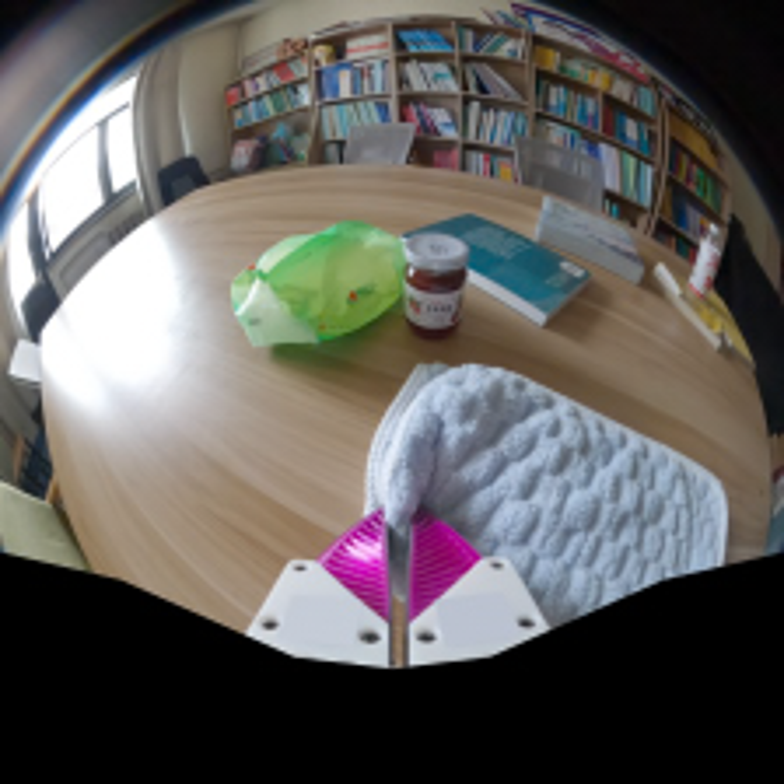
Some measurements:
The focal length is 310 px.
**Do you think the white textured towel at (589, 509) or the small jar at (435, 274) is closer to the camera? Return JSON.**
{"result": "white textured towel"}

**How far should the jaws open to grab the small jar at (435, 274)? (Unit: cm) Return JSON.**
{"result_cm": 4.9}

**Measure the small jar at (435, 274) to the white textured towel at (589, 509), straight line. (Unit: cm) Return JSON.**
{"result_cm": 21.1}

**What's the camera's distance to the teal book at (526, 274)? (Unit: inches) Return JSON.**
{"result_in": 13.5}

